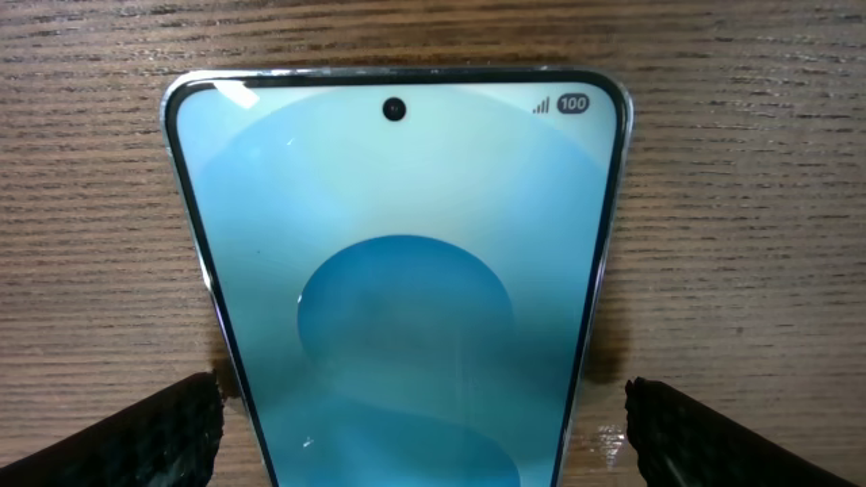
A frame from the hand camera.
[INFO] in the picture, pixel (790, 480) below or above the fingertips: Below.
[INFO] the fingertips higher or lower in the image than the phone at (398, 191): Lower.
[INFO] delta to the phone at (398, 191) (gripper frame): Left: 0.5 cm / up: 4.7 cm / forward: 0.3 cm.
